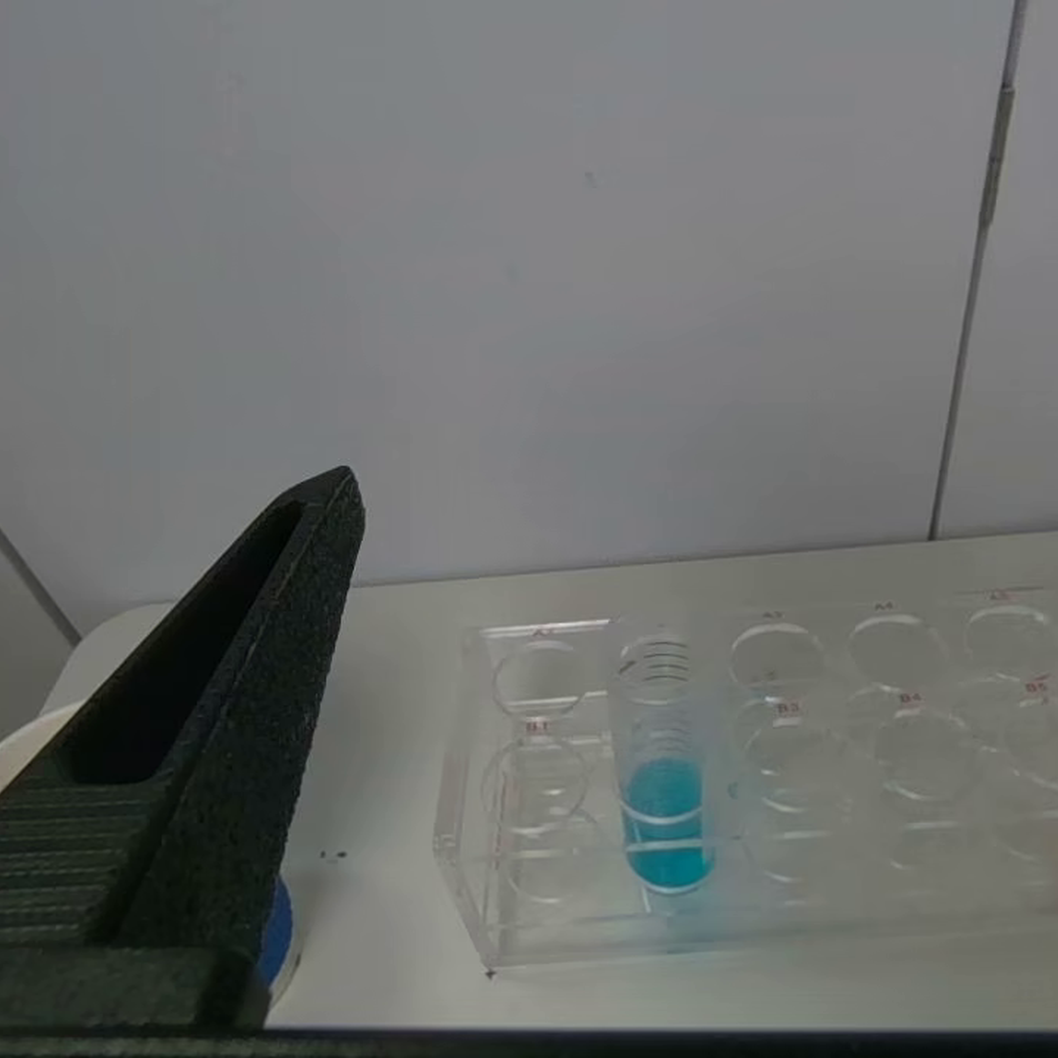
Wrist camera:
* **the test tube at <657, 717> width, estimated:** 3 centimetres.
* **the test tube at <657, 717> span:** 8 centimetres.
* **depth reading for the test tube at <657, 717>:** 31 centimetres.
